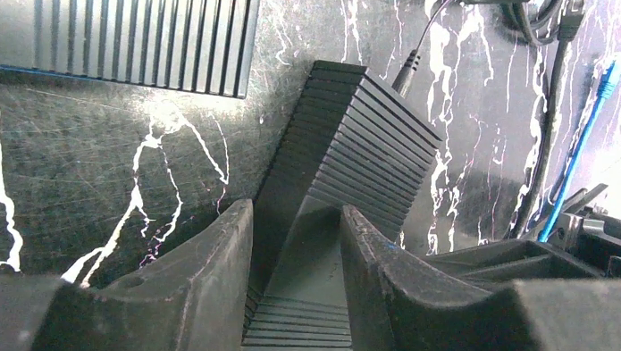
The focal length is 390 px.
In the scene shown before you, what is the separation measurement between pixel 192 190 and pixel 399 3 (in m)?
0.125

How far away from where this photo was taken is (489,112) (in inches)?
10.20

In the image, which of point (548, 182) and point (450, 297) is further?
point (548, 182)

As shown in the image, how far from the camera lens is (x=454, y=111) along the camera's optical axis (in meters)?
0.231

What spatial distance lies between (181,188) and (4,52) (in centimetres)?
6.8

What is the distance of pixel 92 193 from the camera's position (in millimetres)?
114

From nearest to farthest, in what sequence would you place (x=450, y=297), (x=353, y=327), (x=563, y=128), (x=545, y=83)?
(x=450, y=297) < (x=353, y=327) < (x=545, y=83) < (x=563, y=128)

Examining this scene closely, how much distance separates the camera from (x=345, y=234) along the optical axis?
12.9 centimetres

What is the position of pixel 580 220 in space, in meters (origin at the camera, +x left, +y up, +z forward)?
(-0.133, -0.022, 0.192)

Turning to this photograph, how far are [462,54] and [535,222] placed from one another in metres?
0.236

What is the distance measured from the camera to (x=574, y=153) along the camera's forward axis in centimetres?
39.9

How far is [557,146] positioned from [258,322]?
1.126 feet

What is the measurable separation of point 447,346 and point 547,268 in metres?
0.164

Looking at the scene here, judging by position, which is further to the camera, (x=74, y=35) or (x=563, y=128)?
(x=563, y=128)

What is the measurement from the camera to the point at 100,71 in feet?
0.279

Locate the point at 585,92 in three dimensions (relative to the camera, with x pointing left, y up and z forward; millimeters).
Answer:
(-266, 80, 373)

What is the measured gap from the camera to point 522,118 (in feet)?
0.967

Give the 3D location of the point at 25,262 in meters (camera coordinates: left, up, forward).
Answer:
(0.081, -0.025, 0.108)

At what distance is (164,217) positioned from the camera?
0.132m

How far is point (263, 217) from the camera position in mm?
146

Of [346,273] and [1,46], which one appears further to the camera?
[346,273]

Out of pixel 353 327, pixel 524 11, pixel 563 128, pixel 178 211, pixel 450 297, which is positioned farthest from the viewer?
pixel 563 128

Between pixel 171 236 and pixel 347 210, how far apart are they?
0.062 m
